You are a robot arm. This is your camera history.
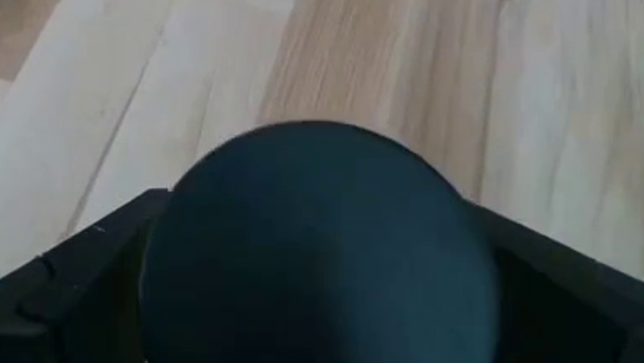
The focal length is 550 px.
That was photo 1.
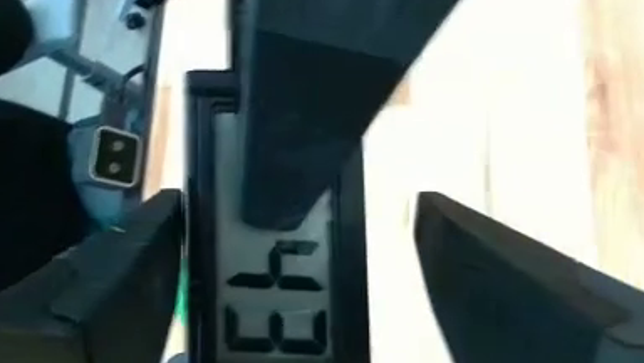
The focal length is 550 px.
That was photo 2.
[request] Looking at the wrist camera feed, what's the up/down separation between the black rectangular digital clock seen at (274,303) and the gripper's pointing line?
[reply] Down 10 millimetres.
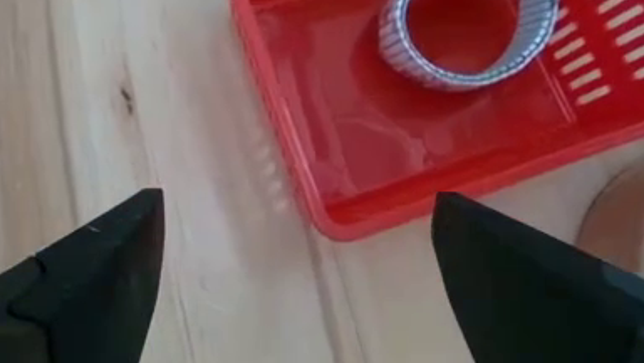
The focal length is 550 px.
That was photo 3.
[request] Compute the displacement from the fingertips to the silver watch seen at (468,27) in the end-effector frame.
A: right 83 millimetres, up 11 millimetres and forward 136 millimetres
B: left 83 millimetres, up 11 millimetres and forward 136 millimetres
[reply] A
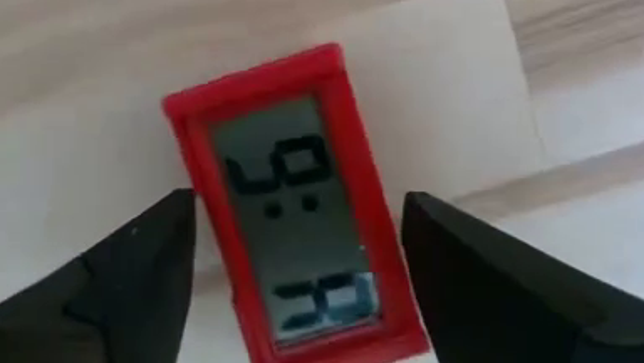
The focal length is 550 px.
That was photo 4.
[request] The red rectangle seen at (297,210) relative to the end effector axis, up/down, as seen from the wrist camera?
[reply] Up 6 millimetres.
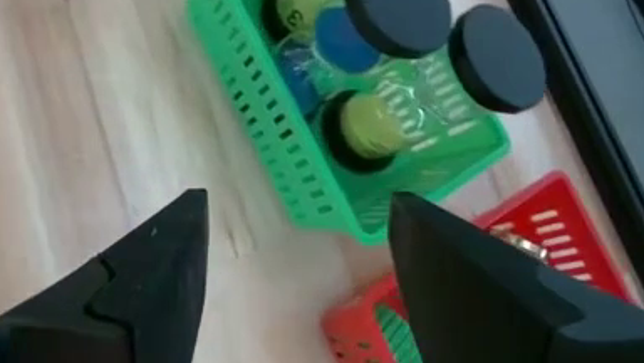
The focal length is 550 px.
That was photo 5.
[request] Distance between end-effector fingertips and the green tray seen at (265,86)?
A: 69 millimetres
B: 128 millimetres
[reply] B
